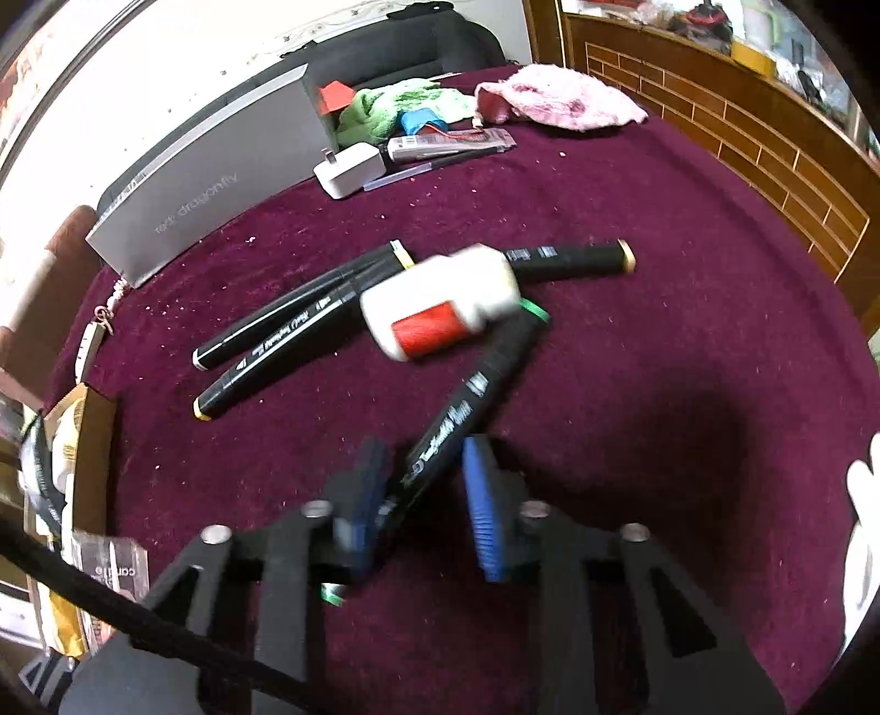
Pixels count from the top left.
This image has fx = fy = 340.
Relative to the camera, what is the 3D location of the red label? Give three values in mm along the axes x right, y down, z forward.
(7, -21, 134)
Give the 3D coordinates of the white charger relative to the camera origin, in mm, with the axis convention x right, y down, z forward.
(-53, -143, 222)
